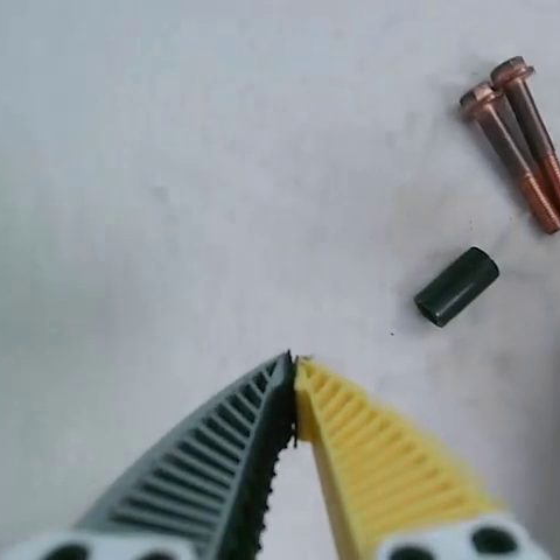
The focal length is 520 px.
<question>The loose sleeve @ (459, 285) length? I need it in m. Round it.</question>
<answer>0.04</answer>
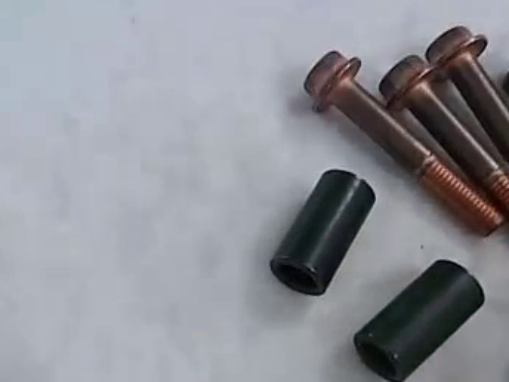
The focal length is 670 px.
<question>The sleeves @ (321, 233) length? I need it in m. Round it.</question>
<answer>0.04</answer>
